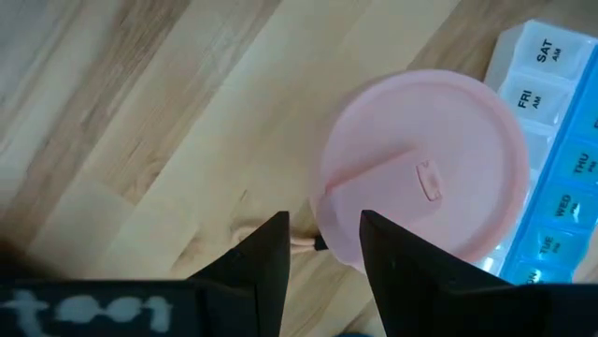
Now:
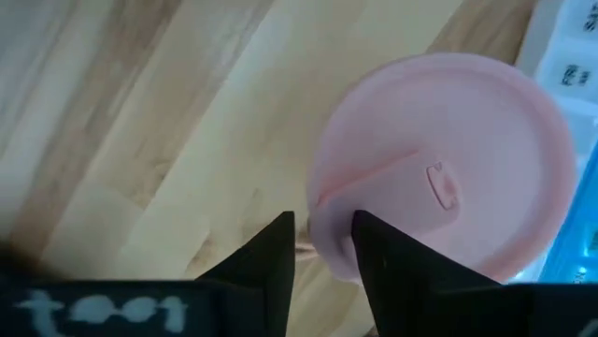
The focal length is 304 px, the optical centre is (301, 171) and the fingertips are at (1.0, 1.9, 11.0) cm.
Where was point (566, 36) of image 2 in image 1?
[522, 64]
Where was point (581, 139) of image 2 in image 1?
[535, 153]
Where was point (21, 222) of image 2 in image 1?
[9, 215]
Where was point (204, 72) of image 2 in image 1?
[200, 78]
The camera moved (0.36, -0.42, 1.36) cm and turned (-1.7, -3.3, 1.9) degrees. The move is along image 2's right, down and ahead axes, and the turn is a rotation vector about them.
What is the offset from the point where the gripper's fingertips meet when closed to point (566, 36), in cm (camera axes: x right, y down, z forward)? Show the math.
In image 1: (522, 64)
Lens distortion: small
Without the rotation = (522, 64) rotated by (1.7, 3.3, -1.9) degrees = (549, 41)
Parallax in x = 549 - 566 = -17 px
Pixels from centre = 549 - 301 = 248 px
Depth = (focal length × move right - pixels from centre × move ahead) / parallax = (304 × 0.36 - 248 × 1.36) / (-17) = (109.44 - 337.28) / (-17) = -227.84 / (-17) = 13.4 cm
Right of the camera ≈ 11.9 cm
Down from the camera ≈ -6.1 cm
From the fingertips = (right, down, depth) - fingertips = (11.9, -6.1, 13.4) - (1.0, 1.9, 11.0) = (10.9, -8.0, 2.4) cm
If I closed now, would that point be between the fingertips? no
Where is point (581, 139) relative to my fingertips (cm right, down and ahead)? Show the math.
In image 1: (535, 153)
Lens distortion: small
Without the rotation = (535, 153) rotated by (1.7, 3.3, -1.9) degrees = (564, 134)
Parallax in x = 564 - 581 = -17 px
Pixels from centre = 564 - 301 = 263 px
Depth = (focal length × move right - pixels from centre × move ahead) / parallax = (304 × 0.36 - 263 × 1.36) / (-17) = (109.44 - 357.68) / (-17) = -248.24 / (-17) = 14.6 cm
Right of the camera ≈ 13.7 cm
Down from the camera ≈ -1.6 cm
From the fingertips = (right, down, depth) - fingertips = (13.7, -1.6, 14.6) - (1.0, 1.9, 11.0) = (12.7, -3.5, 3.6) cm
If I closed now, would that point be between the fingertips? no
